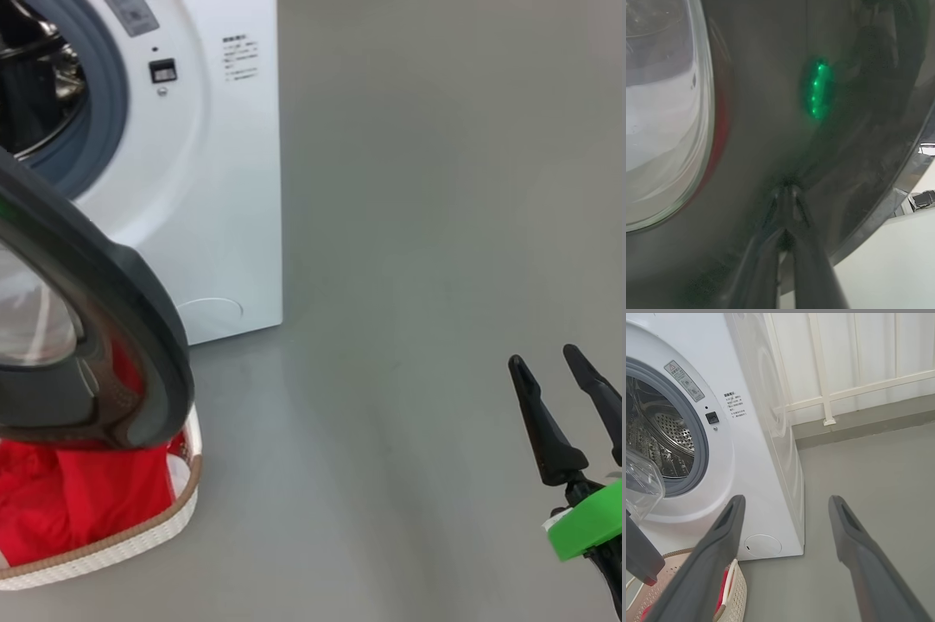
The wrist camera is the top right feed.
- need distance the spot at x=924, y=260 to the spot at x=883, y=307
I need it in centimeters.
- Just about 31.6 cm.
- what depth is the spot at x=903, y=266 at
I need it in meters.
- Approximately 1.141 m.
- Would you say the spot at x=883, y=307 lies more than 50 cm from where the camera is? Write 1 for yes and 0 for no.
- 1
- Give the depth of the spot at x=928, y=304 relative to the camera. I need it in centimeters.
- About 105.7 cm from the camera.
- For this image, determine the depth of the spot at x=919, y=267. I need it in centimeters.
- Depth: 111.1 cm.
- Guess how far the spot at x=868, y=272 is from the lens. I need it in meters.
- It's 1.202 m away.
